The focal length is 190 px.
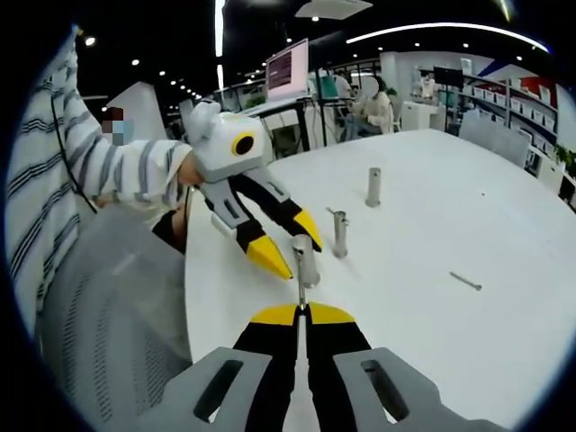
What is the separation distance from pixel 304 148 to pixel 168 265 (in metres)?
0.81

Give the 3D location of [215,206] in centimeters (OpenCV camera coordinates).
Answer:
(-8.1, -1.3, 17.6)

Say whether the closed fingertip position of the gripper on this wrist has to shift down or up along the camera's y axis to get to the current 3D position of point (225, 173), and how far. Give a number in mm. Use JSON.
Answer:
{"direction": "up", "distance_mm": 111}

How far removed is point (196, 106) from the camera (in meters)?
0.15

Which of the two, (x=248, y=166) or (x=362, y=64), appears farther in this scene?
(x=362, y=64)

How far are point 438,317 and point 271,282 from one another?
0.650 ft

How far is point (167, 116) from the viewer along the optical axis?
12.951 ft

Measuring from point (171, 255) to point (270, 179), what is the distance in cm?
21.0

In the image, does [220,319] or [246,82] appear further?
[246,82]

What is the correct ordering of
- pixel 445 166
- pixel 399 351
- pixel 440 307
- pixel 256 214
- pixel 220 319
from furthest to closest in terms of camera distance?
pixel 445 166 → pixel 256 214 → pixel 220 319 → pixel 440 307 → pixel 399 351

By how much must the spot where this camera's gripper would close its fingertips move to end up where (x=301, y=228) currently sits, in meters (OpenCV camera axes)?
(0.000, -0.053, 0.080)

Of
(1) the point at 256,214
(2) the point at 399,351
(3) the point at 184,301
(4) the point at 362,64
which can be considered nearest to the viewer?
(2) the point at 399,351

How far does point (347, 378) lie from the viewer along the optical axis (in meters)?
0.04

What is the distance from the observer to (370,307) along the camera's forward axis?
0.17 m

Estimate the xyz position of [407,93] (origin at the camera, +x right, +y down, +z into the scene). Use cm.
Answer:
(299.0, -346.1, 369.9)

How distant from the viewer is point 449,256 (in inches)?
7.60

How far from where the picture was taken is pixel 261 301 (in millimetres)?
201

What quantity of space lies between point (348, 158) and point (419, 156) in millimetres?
230

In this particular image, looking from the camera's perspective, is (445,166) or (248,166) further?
(445,166)

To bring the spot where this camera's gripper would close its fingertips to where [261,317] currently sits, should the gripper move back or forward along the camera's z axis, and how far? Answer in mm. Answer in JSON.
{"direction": "back", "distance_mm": 40}

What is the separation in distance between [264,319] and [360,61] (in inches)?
247.68

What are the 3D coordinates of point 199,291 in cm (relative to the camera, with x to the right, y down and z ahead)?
(-13.2, 9.5, 22.0)

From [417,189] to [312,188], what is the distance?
219mm

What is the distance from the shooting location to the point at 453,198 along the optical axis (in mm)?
285

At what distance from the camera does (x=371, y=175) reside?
278mm

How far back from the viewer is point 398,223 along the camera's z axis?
26.3cm

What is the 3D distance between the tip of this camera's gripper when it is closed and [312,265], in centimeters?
6.6
